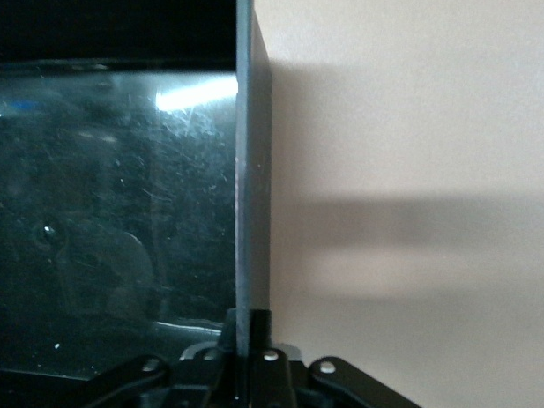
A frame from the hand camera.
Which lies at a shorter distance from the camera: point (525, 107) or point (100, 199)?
point (525, 107)
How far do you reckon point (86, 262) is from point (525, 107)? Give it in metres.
0.279
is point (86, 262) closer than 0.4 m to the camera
Yes
